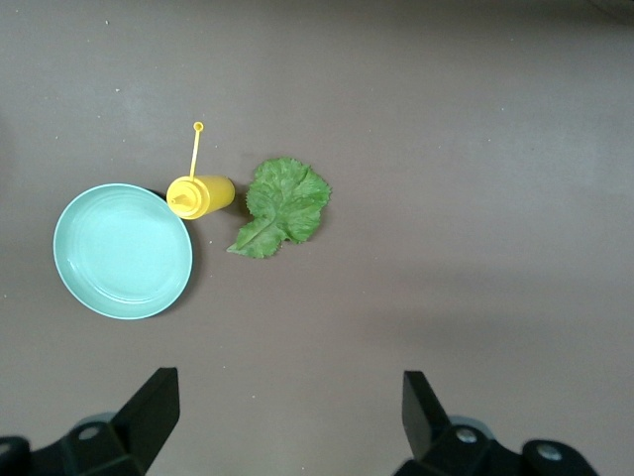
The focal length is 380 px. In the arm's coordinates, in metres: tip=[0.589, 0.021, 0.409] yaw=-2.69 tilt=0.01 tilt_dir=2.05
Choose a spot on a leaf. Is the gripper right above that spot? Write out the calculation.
Leaf: pixel (287, 195)
Going straight down, the gripper lands at: (309, 244)
Error right in the picture ≈ -0.029 m
Error up in the picture ≈ 0.072 m
Picture right, in the arm's axes = (cos(yaw), sin(yaw)) = (cos(-2.69), sin(-2.69)) = (-0.900, -0.436)
Picture up, in the arm's axes = (-sin(yaw), cos(yaw)) = (0.436, -0.900)
Move = error right × picture right + error up × picture up = -0.029 × (-0.900, -0.436) + 0.072 × (0.436, -0.900) = (0.057, -0.052) m
New position = tip + move = (0.589, 0.021) + (0.057, -0.052) = (0.646, -0.031) m
Distance to move = √(0.057² + (-0.052)²) = 0.077 m
Lined up (within 0.02 m)? 0.077 ≥ 0.02, so no
